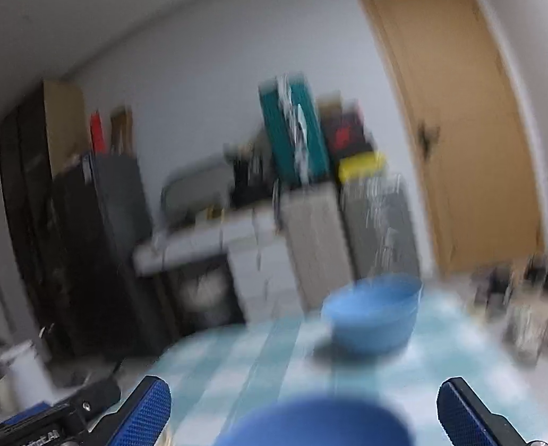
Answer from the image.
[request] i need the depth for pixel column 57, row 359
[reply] Roughly 227.2 centimeters
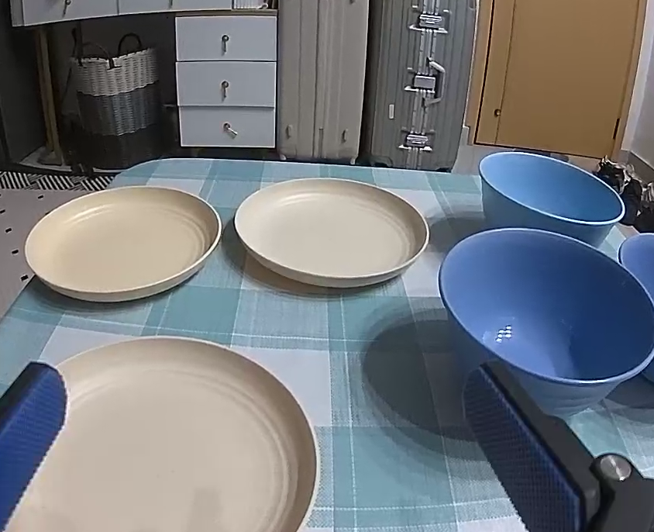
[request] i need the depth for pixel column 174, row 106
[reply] Roughly 164.8 centimeters
